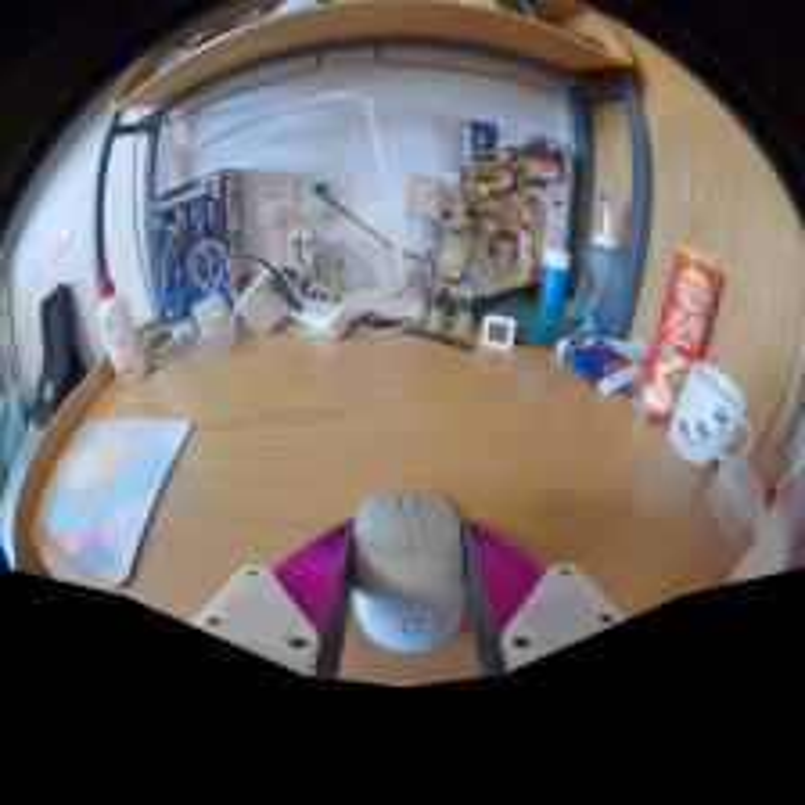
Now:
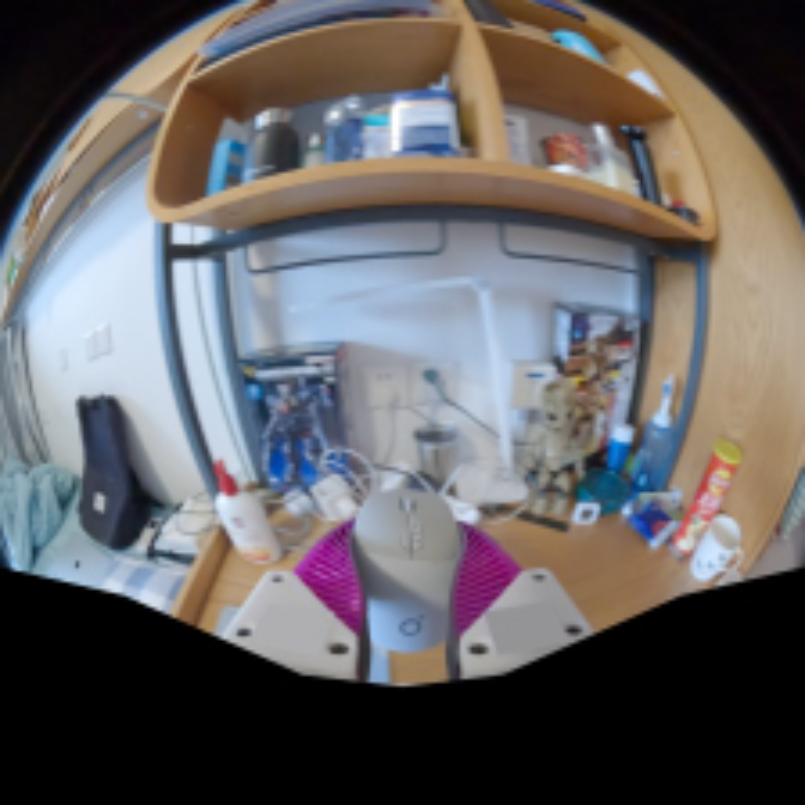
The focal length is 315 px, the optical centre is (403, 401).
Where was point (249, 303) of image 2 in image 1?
[171, 159]
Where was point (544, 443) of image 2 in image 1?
[442, 250]
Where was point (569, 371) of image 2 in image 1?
[474, 178]
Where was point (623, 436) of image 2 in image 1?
[557, 262]
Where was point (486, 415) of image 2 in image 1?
[384, 230]
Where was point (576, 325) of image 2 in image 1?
[479, 131]
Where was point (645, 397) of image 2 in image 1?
[590, 237]
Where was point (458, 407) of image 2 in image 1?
[350, 221]
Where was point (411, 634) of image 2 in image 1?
moved
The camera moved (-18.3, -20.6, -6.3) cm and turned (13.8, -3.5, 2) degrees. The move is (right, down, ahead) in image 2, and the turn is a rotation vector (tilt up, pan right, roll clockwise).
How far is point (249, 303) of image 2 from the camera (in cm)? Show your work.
Match in image 1: (171, 159)
Lens distortion: too large to triangulate
Estimated depth ≈ 55.1 cm
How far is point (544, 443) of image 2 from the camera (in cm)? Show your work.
Match in image 1: (442, 250)
Lens distortion: too large to triangulate
Estimated depth ≈ 54.7 cm
